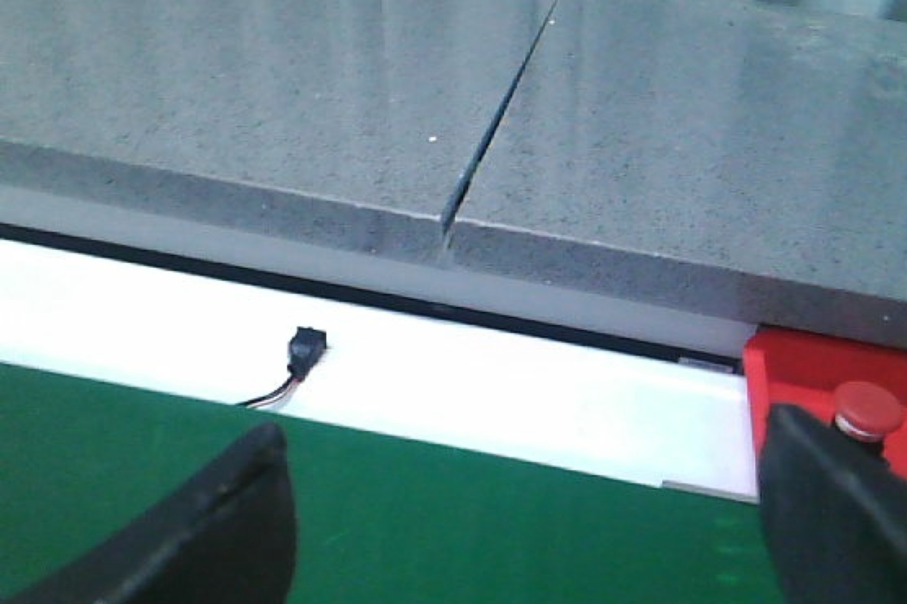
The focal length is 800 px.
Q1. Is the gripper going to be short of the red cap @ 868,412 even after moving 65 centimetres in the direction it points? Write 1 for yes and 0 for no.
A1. 0

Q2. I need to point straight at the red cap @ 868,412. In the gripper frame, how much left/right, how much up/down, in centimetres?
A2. right 18.7 centimetres, down 16.5 centimetres

